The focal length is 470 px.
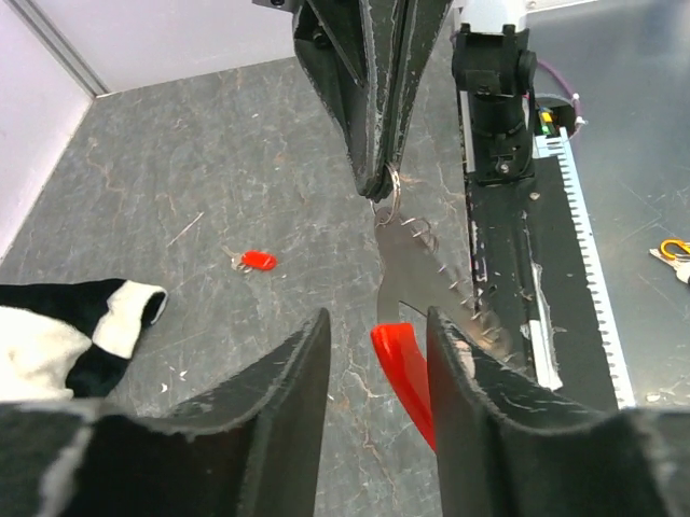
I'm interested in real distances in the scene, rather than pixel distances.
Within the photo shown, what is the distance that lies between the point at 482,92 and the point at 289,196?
0.28m

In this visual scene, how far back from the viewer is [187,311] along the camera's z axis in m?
0.59

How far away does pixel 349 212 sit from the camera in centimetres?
60.2

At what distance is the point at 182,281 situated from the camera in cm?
62.0

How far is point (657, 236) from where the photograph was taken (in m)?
0.46

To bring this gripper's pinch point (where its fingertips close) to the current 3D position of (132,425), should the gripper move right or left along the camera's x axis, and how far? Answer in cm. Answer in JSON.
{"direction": "left", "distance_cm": 2.8}

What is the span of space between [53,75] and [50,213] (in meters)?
0.30

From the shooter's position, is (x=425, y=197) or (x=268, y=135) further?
(x=268, y=135)

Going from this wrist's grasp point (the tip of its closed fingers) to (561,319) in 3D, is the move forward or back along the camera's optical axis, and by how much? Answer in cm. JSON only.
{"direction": "forward", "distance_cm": 29.5}

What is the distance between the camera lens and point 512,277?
0.48 meters

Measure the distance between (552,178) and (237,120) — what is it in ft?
1.66

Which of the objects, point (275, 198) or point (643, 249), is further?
point (275, 198)

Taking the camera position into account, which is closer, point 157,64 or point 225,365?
point 225,365

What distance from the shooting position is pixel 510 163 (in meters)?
0.56

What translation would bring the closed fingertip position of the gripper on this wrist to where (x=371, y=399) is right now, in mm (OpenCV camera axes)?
(17, 121, 312)

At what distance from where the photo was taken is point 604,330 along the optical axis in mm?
426

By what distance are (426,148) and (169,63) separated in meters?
0.59

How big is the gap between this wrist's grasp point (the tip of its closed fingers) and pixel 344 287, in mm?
393

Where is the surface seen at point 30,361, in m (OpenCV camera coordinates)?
(-0.308, 0.101, 0.481)

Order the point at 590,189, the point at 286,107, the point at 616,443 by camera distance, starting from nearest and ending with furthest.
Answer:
the point at 616,443 → the point at 590,189 → the point at 286,107

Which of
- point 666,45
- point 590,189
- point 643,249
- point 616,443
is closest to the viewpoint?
point 616,443

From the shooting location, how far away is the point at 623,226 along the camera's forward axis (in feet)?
1.57

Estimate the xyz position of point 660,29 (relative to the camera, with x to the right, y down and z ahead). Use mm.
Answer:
(447, -325, 621)

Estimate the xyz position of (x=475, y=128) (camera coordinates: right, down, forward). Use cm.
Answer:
(17.0, -16.8, 59.0)

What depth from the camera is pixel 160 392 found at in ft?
1.76

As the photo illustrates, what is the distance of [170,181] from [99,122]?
0.921 feet

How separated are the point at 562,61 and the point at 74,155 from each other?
825mm
